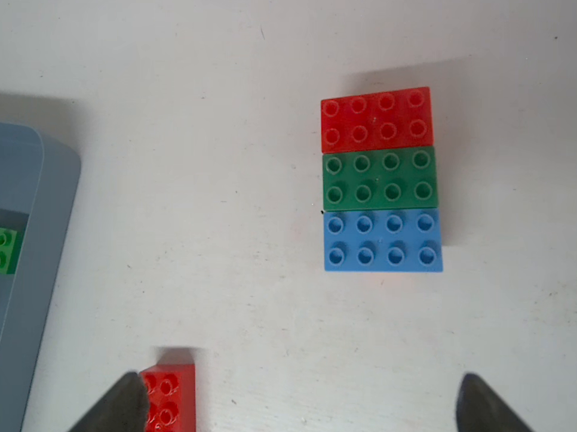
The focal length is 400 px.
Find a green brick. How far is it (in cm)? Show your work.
Location: (378, 178)
Edges: (323, 182), (435, 176)
Apparent span = √((435 − 323)² + (182 − 176)²) = 112 px
Real span ≈ 6.2 cm
Distance from the camera = focal length × real span / apparent span = 400 × 6.2 / 112 = 22.1 cm
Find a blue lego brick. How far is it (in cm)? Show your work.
Location: (374, 240)
Edges: (324, 244), (440, 239)
Apparent span = √((440 − 324)² + (244 − 239)²) = 116 px
Real span ≈ 6.3 cm
Distance from the camera = focal length × real span / apparent span = 400 × 6.3 / 116 = 21.7 cm
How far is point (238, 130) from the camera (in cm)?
30.1
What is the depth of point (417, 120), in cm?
22.2
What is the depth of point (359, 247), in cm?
22.2
